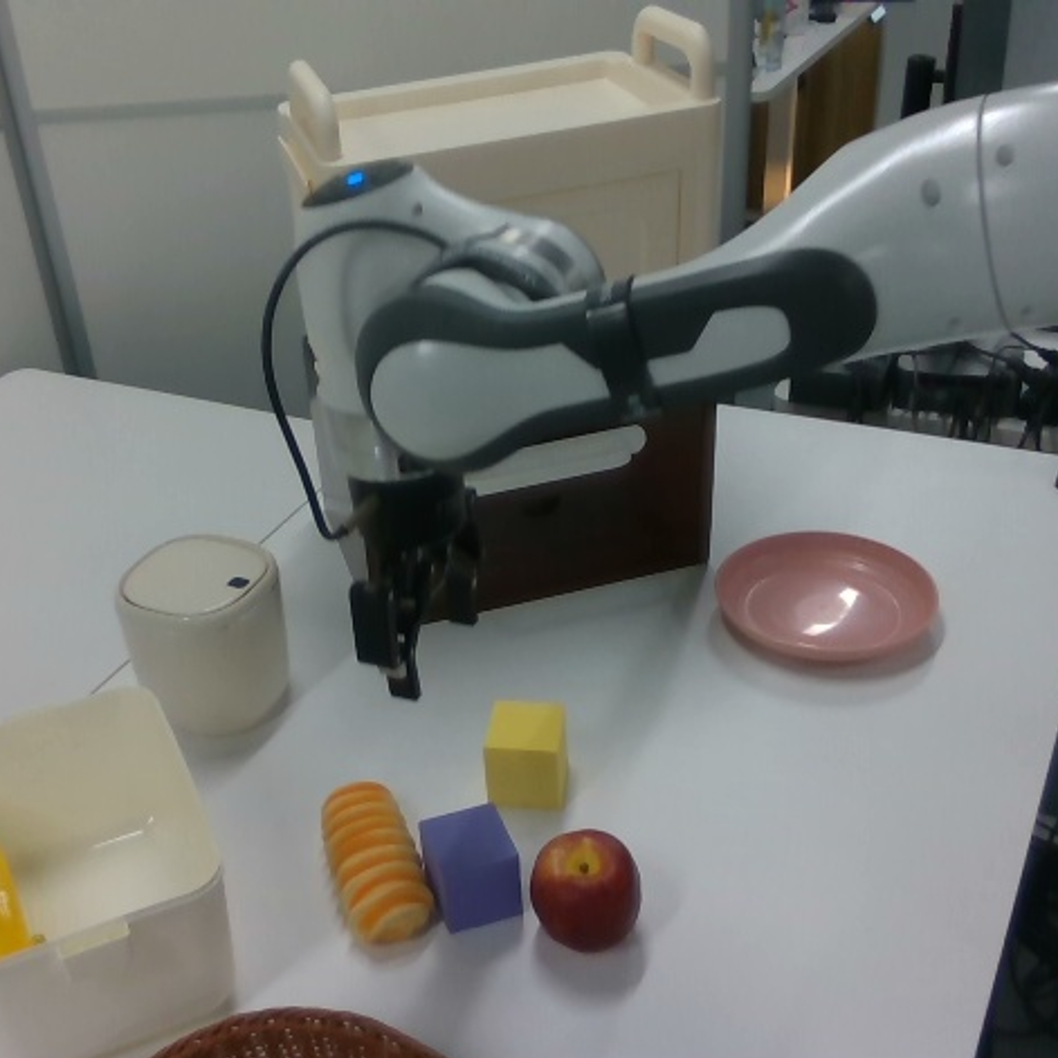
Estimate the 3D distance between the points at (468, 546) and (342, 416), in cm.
19.1
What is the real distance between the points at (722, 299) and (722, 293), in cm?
0.3
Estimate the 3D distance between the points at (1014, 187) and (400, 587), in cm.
43.0
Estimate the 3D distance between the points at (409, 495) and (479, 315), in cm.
20.0
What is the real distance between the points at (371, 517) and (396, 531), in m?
0.018
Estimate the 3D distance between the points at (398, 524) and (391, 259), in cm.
17.4
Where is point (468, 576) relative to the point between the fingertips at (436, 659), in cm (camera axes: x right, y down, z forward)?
2.2, -5.8, 0.4
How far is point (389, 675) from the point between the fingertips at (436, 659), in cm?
6.2
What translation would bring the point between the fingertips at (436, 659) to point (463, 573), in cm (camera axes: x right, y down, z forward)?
1.9, -5.9, 0.0
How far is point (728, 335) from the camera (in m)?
0.621
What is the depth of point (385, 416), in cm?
69.1
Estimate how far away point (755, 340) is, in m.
0.619
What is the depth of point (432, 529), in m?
0.857
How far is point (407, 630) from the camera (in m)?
0.887
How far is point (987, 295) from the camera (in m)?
0.606
